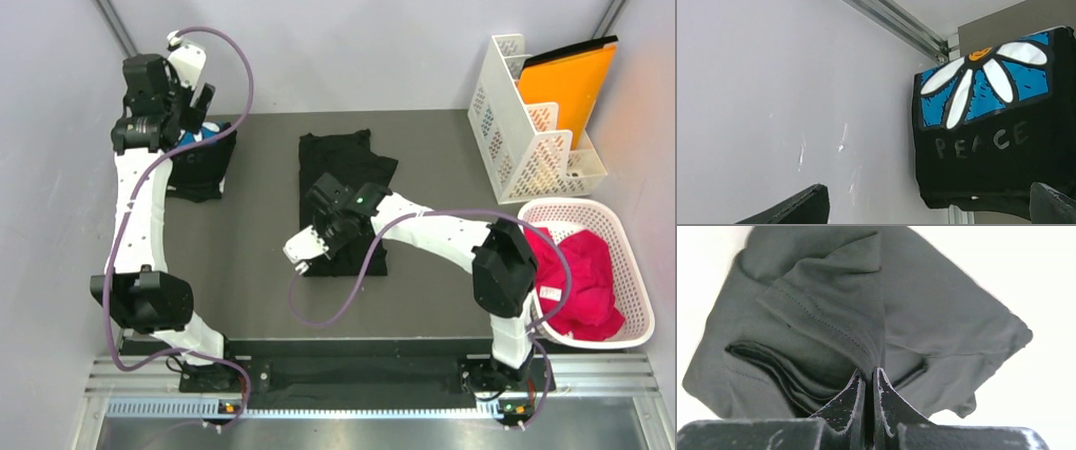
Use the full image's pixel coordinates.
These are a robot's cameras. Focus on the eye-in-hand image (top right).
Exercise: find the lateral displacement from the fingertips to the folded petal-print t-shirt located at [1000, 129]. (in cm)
9.2 centimetres right
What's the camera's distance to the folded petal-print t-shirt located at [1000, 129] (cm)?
about 44.2 centimetres
